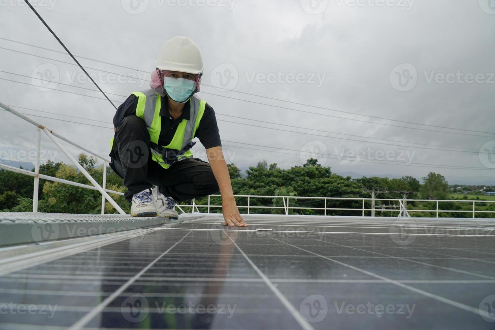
Q: I'm checking: the white metal pipe at (85, 172) further than 1 metre from the camera? Reply YES or NO.
A: YES.
Q: From the camera, how far is the white hard hat? I need it in m.
A: 1.79
Q: From the camera's viewpoint, is the white sneaker at (164, 205) closer in than the spot at (133, 136)? Reply YES or NO.
A: NO.
Q: depth of the surgical face mask
I need it in m.
A: 1.80
Q: Estimate the camera's range to the spot at (196, 171). I need it in m.
A: 2.07
Q: Tell me the distance from the camera to the spot at (128, 120). I need it in m.
A: 1.77
